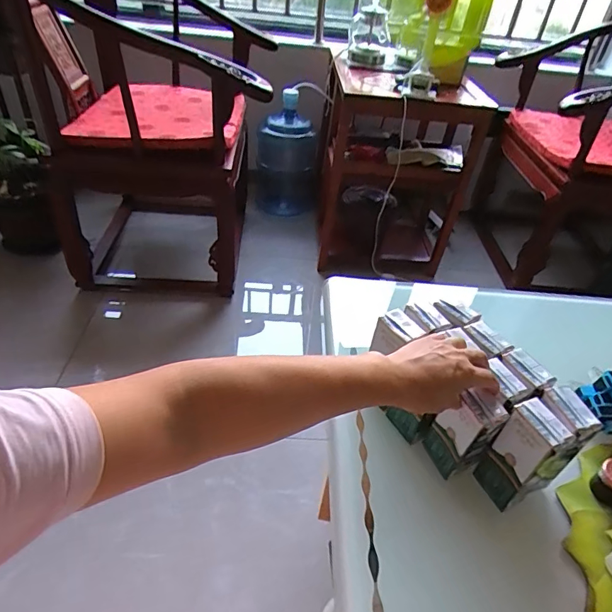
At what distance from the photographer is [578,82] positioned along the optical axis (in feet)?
6.242

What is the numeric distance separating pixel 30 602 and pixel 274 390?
0.784 meters

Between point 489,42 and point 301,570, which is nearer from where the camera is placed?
point 301,570

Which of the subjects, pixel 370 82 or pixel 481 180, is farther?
pixel 481 180

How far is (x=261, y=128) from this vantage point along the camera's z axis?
1854mm

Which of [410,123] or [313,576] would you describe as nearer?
[313,576]

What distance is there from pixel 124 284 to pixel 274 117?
0.887m

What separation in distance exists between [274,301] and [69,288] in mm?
1277

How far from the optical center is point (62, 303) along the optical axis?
1.464 metres

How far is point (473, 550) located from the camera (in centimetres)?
55.0

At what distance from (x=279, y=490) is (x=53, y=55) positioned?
46.73 inches

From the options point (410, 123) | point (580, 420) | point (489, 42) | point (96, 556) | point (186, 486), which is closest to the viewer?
point (580, 420)

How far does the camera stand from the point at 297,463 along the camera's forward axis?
106.6 cm

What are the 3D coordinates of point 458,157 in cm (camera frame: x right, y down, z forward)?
(50.7, -49.6, 153.1)

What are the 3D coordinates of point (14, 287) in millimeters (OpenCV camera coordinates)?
(-952, -61, 1499)

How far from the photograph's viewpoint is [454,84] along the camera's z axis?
1483 mm

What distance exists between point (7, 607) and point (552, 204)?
1786mm

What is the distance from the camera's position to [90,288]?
4.631ft

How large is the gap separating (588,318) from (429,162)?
86.8 cm

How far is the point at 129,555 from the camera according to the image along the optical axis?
35.20 inches

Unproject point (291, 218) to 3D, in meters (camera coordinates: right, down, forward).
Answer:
(-0.061, -0.357, 1.882)

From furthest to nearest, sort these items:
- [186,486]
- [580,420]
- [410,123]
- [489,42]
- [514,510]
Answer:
[489,42]
[410,123]
[186,486]
[514,510]
[580,420]

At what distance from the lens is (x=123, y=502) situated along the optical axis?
3.126 ft
